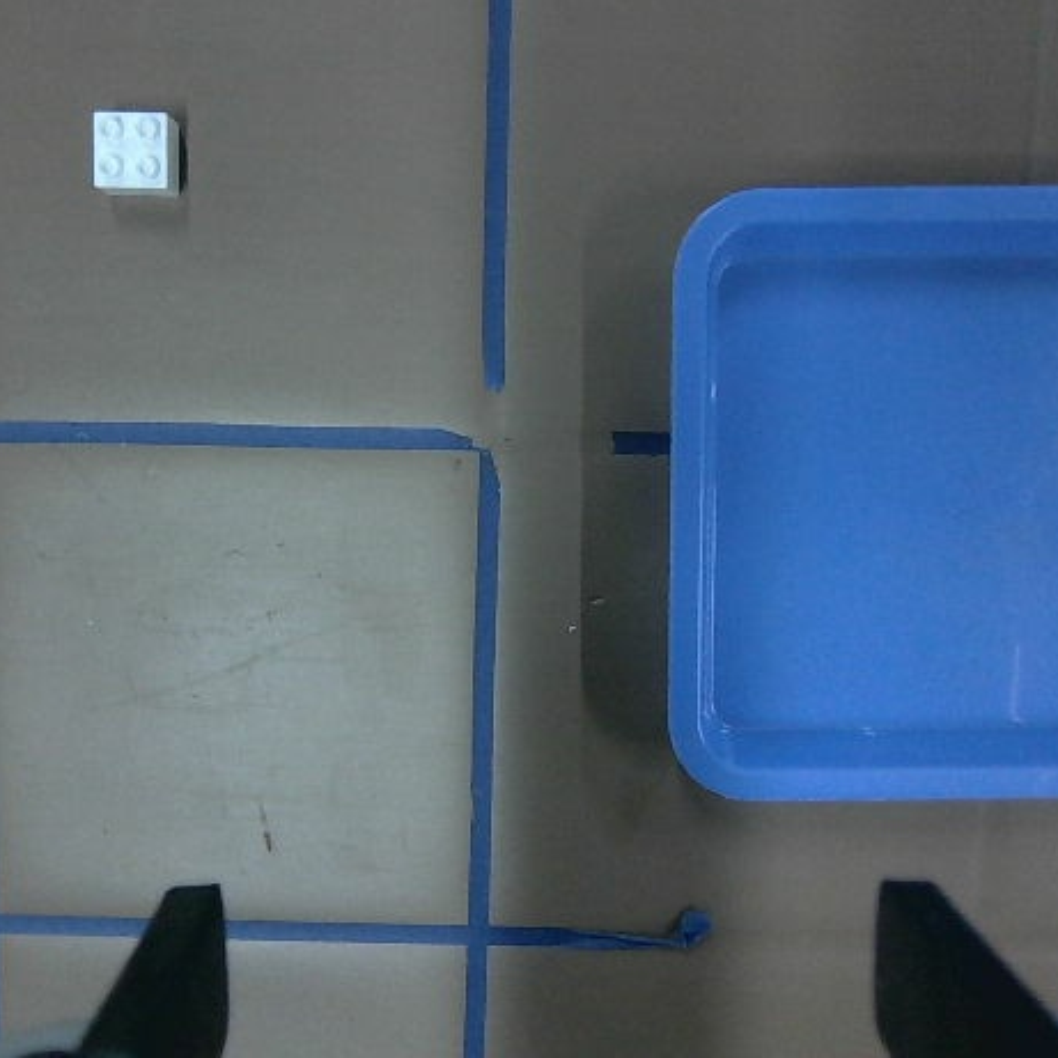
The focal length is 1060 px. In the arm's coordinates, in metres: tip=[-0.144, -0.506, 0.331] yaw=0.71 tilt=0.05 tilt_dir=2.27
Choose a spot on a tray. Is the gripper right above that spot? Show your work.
Tray: at (696, 533)
Spot straight below the gripper: (506, 586)
Gap right in the picture ≈ 0.082 m
Gap up in the picture ≈ 0.027 m
Picture right, in the arm's axes = (cos(yaw), sin(yaw)) = (cos(0.71), sin(0.71)) = (0.758, 0.652)
Picture up, in the arm's axes = (-sin(yaw), cos(yaw)) = (-0.652, 0.758)
Move = gap right * picture right + gap up * picture up = 0.082 * (0.758, 0.652) + 0.027 * (-0.652, 0.758) = (0.045, 0.074) m
New position = tip + move = (-0.144, -0.506) + (0.045, 0.074) = (-0.099, -0.432) m
Length of the move = sqrt(0.045^2 + 0.074^2) = 0.087 m
Lined up (within 0.02 m)? 0.087 >= 0.02, so no
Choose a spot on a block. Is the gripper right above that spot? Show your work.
Block: at (136, 150)
Spot straight below the gripper: (506, 586)
Gap right in the picture ≈ -0.158 m
Gap up in the picture ≈ 0.199 m
Picture right, in the arm's axes = (cos(yaw), sin(yaw)) = (cos(0.71), sin(0.71)) = (0.758, 0.652)
Picture up, in the arm's axes = (-sin(yaw), cos(yaw)) = (-0.652, 0.758)
Move = gap right * picture right + gap up * picture up = -0.158 * (0.758, 0.652) + 0.199 * (-0.652, 0.758) = (-0.250, 0.048) m
New position = tip + move = (-0.144, -0.506) + (-0.250, 0.048) = (-0.394, -0.458) m
Length of the move = sqrt((-0.250)^2 + 0.048^2) = 0.255 m
Lined up (within 0.02 m)? 0.255 >= 0.02, so no
